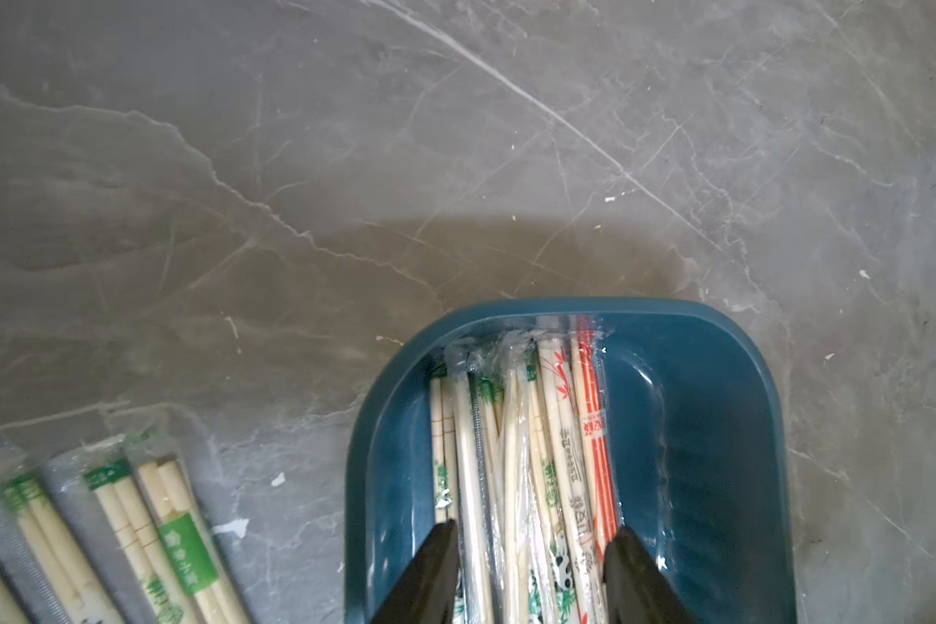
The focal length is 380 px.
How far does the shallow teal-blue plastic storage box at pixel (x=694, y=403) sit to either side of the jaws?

8.3 cm to the right.

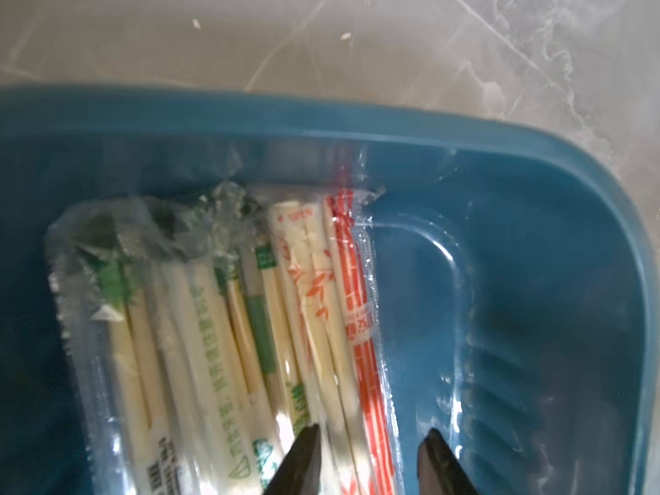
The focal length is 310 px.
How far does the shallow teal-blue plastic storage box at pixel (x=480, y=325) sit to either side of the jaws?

4.9 cm to the right.

